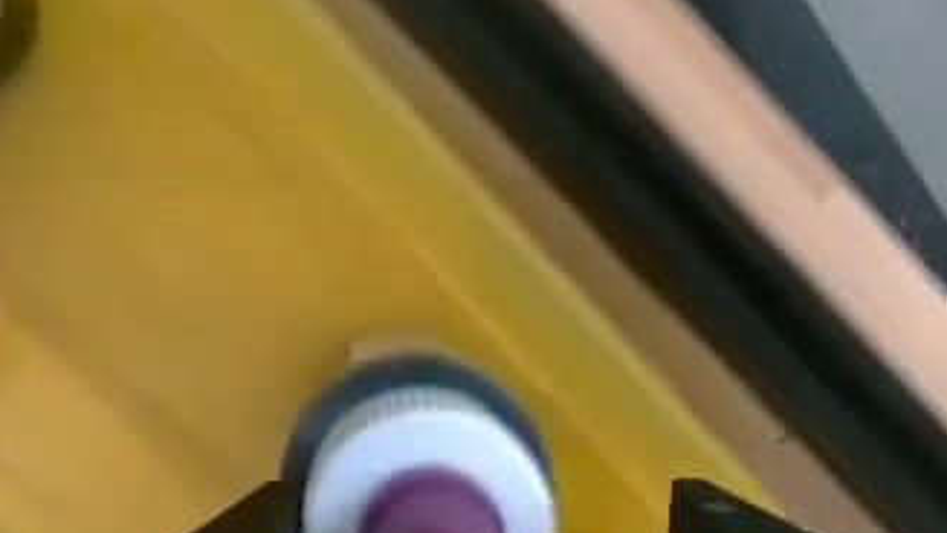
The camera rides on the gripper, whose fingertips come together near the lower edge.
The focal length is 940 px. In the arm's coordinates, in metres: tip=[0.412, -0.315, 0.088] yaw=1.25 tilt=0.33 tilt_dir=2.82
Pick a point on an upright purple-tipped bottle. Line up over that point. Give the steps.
Upright purple-tipped bottle: at (427, 522)
Going straight down, the gripper lands at: (489, 516)
Offset right in the image: about -0.007 m
Offset up in the image: about 0.002 m
Image right, in the arm's axes = (cos(yaw), sin(yaw)) = (cos(1.25), sin(1.25)) = (0.315, 0.949)
Image up, in the arm's axes = (-sin(yaw), cos(yaw)) = (-0.949, 0.315)
Move = offset right * image right + offset up * image up = -0.007 * (0.315, 0.949) + 0.002 * (-0.949, 0.315) = (-0.004, -0.006) m
Target = tip + move = (0.412, -0.315) + (-0.004, -0.006) = (0.408, -0.321) m
Distance to move = sqrt((-0.004)^2 + (-0.006)^2) = 0.007 m
Lined up before the move (within 0.02 m)? 0.007 < 0.02, so yes
